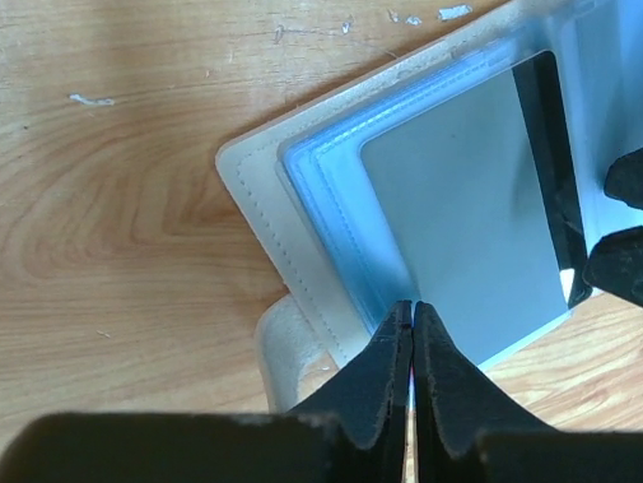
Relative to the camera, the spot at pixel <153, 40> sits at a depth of 11.0cm.
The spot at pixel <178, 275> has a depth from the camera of 13.2cm.
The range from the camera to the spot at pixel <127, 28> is 10.8cm.
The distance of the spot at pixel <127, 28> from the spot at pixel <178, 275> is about 5.3cm.
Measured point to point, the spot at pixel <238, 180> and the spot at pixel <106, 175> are 2.6cm apart.
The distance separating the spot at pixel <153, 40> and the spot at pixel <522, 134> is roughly 8.9cm.
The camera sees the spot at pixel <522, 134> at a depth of 13.8cm.
